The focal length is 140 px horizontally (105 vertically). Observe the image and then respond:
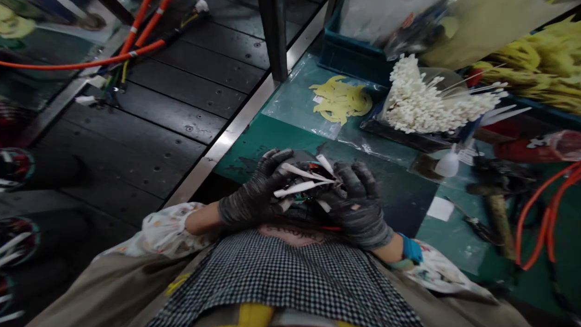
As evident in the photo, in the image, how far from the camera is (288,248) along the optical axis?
0.662ft

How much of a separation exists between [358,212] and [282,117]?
313 mm

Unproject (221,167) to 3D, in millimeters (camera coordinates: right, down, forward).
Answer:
(-170, 13, 353)

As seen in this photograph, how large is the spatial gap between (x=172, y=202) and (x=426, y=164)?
2.077 feet

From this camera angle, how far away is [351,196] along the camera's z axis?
0.644 ft

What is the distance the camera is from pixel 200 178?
1.148 ft

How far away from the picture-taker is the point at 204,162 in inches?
13.94

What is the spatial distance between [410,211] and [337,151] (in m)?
0.254

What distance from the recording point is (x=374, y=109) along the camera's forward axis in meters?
0.371

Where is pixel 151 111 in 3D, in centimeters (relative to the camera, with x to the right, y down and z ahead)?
(-36.4, -18.1, 37.2)

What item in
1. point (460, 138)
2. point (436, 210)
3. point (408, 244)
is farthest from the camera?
point (436, 210)

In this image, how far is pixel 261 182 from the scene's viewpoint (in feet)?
0.727

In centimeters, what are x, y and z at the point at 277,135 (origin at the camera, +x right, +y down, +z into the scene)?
(-3.2, -9.3, 36.2)

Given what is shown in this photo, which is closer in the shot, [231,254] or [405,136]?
[231,254]

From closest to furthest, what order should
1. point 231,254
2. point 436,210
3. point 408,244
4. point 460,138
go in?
point 231,254 < point 408,244 < point 460,138 < point 436,210

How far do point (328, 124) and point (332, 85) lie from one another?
0.131m

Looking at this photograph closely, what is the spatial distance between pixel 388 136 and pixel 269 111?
0.983 ft

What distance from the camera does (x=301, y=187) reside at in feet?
0.693

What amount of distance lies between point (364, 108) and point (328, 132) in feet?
0.410

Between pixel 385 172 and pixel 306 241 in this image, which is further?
pixel 385 172

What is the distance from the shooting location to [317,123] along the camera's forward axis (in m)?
0.364

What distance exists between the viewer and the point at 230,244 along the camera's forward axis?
211 mm

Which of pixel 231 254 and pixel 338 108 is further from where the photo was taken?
pixel 338 108
